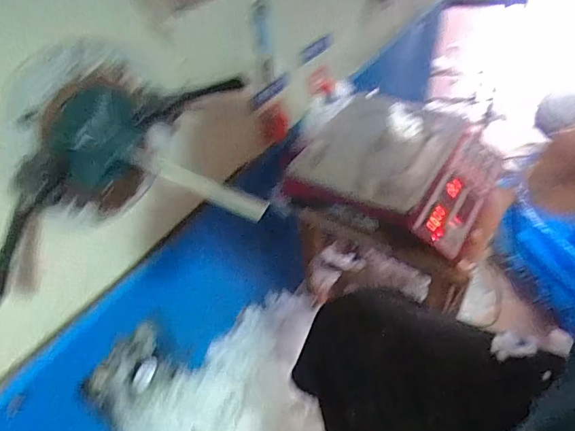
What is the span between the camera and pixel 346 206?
72.3 centimetres

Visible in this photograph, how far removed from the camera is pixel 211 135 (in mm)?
632

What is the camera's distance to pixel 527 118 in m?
1.726

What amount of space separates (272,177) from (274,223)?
0.366ft

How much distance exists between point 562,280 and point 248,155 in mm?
807

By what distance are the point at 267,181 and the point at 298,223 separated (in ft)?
0.426

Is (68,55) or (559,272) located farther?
(559,272)

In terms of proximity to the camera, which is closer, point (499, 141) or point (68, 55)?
point (68, 55)

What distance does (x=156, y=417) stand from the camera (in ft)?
2.302

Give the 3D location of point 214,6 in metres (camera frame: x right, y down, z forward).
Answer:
(-0.086, -0.246, 0.500)

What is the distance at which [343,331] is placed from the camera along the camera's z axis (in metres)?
0.744

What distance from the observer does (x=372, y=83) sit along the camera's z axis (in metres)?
1.027

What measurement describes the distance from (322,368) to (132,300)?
35.2 cm

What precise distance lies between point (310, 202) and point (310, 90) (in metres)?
0.209

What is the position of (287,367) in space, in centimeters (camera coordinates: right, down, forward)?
(0.1, 29.5, 82.3)

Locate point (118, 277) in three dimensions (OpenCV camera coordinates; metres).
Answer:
(-0.227, 0.083, 0.569)

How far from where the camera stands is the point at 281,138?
0.762 metres

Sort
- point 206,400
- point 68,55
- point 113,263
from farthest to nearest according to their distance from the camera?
1. point 206,400
2. point 113,263
3. point 68,55

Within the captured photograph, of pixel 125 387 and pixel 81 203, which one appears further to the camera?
pixel 125 387

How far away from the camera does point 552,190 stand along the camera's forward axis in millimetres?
575

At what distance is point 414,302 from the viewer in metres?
0.711

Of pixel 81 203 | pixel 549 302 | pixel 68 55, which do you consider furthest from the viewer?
pixel 549 302

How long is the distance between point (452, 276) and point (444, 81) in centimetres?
166.3
